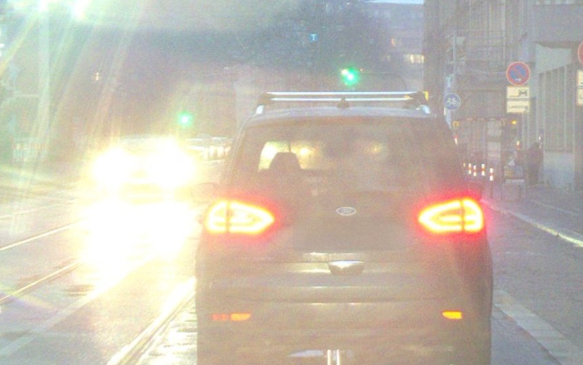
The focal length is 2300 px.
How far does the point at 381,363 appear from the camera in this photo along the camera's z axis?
13149 millimetres

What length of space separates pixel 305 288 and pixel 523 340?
4.20 feet

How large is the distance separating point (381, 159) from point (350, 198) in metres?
0.30

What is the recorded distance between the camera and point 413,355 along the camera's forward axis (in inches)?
522

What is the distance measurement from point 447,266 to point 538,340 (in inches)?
26.3

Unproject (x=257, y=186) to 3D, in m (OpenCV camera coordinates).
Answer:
(-0.19, 0.02, 13.26)

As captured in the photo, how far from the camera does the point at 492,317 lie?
1318 centimetres

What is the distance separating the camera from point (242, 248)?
13.3 meters

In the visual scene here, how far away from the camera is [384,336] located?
43.1ft

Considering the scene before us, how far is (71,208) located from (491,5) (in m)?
22.7

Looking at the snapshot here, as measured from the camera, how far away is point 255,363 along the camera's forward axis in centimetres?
1323

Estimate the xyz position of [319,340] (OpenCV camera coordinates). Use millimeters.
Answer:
(158, 892, 13080)

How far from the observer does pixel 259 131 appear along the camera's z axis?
522 inches

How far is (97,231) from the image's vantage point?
13.1m

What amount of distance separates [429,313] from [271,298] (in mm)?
912

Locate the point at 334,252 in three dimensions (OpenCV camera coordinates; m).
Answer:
(0.25, 0.40, 13.17)

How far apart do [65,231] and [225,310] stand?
3.33 feet

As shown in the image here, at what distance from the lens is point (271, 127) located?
13.2 meters
